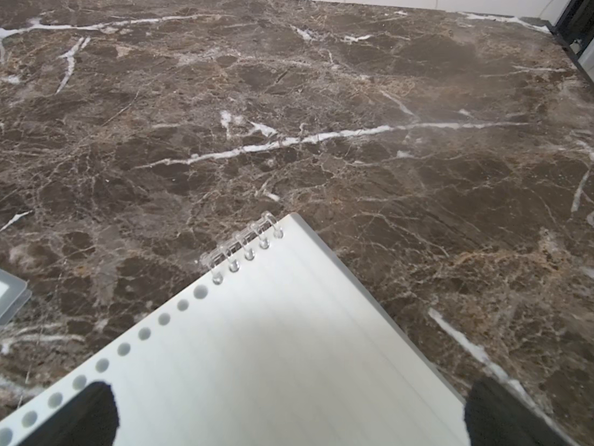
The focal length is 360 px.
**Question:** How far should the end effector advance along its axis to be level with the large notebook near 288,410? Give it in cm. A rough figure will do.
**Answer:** 3 centimeters

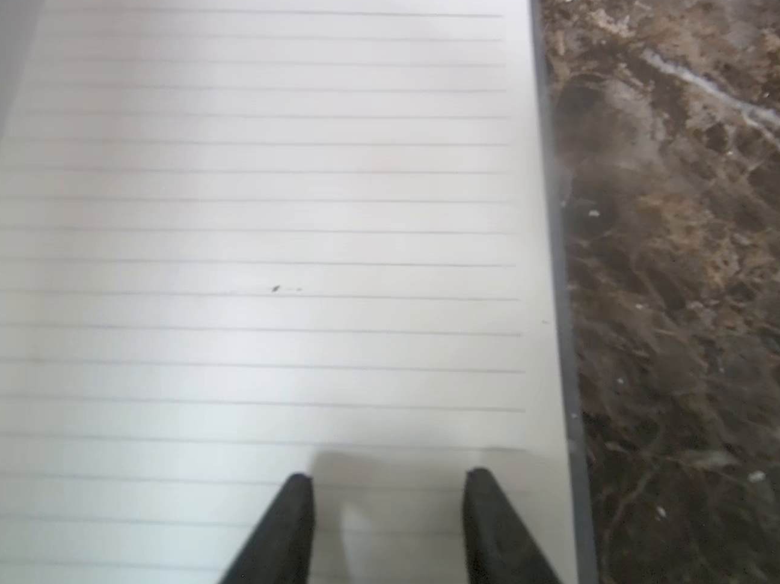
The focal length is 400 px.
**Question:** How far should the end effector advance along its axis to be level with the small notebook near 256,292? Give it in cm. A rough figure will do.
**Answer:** 4 centimeters

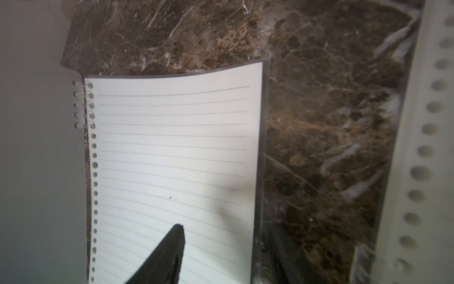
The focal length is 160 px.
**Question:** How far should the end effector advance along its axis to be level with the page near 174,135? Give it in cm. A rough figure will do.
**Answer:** 7 centimeters

